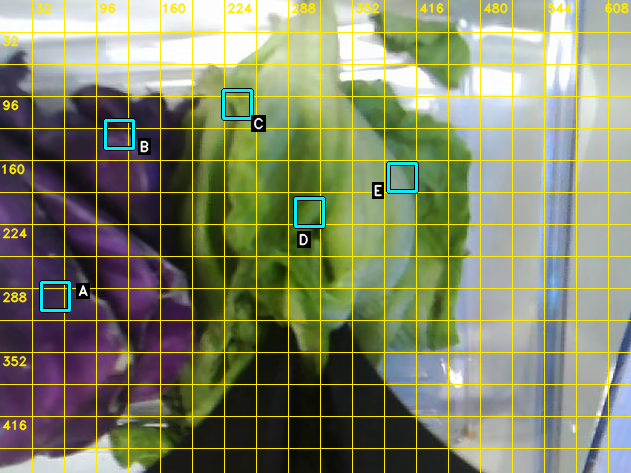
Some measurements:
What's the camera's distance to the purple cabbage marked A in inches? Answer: Approximately 4.2 inches
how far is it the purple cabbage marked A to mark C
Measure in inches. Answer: Approximately 2.1 inches
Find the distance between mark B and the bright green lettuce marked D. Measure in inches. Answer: Approximately 1.7 inches
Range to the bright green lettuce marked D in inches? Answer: Approximately 4.0 inches
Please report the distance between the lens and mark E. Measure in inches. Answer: Approximately 4.6 inches
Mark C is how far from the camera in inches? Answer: Approximately 4.3 inches
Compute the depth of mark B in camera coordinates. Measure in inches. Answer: Approximately 4.2 inches
